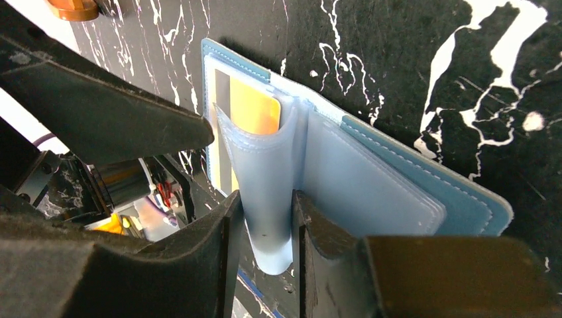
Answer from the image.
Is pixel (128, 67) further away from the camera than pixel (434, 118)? Yes.
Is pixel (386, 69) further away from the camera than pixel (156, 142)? No.
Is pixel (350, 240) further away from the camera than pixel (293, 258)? No.
